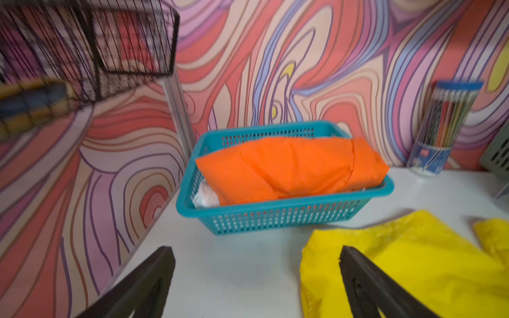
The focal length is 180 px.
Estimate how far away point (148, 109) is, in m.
0.427
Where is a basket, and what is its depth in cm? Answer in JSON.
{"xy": [329, 208], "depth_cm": 30.9}
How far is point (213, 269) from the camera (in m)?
0.304
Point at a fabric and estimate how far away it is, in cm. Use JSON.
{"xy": [278, 167], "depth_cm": 31.2}
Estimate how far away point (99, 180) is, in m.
0.316
